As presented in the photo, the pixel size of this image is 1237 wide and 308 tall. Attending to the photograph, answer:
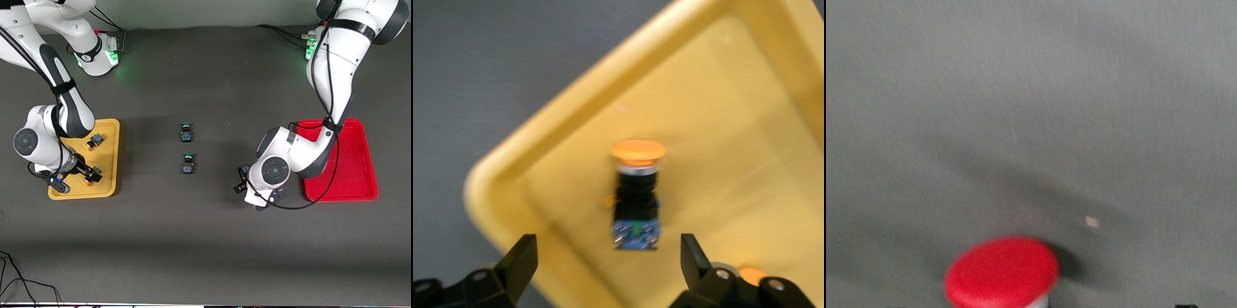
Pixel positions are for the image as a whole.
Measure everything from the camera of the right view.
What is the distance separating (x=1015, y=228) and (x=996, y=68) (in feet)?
0.20

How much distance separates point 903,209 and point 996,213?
36 mm

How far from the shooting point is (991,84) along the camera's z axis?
0.16m

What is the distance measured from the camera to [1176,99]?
0.15 meters

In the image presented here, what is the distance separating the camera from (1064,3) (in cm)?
14.9

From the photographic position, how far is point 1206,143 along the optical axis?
0.517 feet

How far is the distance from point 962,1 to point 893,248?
9.8 centimetres

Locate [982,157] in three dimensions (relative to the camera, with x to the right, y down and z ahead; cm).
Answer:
(-1.8, 0.1, 16.9)

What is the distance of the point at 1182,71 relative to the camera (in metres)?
0.15

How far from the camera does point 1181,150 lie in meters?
0.16

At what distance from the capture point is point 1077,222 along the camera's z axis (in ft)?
0.57

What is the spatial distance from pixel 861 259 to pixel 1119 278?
0.10 metres

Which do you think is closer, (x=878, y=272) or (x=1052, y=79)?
(x=1052, y=79)

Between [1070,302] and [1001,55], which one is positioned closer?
[1001,55]

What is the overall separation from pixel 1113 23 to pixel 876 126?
9.0cm

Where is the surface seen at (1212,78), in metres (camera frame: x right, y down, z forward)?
(0.060, -0.025, 0.150)

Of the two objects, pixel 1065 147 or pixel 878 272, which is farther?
pixel 878 272

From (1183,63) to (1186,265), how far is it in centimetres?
7.8

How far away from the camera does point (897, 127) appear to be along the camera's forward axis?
169 millimetres

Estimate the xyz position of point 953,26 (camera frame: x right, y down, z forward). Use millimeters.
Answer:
(-25, -42, 155)

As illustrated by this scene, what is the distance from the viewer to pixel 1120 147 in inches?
6.37
